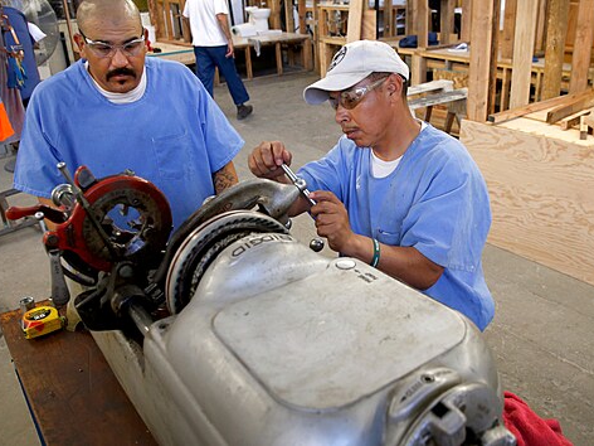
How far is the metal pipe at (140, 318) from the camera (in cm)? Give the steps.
Endpoints: (130, 304), (149, 333)
True size ≈ 6.3 cm
Apparent size = sqrt((149 - 130)^2 + (333 - 304)^2) = 35 px
Focal length ≈ 580 px
Depth = focal length * true size / apparent size = 580 * 6.3 / 35 = 104.4 cm
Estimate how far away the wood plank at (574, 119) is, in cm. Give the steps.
Endpoints: (559, 126), (589, 112)
True size ≈ 18.7 cm
Apparent size = sqrt((589 - 559)^2 + (126 - 112)^2) = 33 px
Depth = focal length * true size / apparent size = 580 * 18.7 / 33 = 328.7 cm
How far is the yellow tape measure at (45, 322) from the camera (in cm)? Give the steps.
Endpoints: (22, 331), (62, 316)
True size ≈ 10.3 cm
Apparent size = sqrt((62 - 22)^2 + (331 - 316)^2) = 43 px
Depth = focal length * true size / apparent size = 580 * 10.3 / 43 = 138.9 cm
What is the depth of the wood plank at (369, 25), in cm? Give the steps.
Endpoints: (369, 8), (369, 39)
True size ≈ 20.2 cm
Apparent size = 39 - 8 = 31 px
Depth = focal length * true size / apparent size = 580 * 20.2 / 31 = 377.9 cm
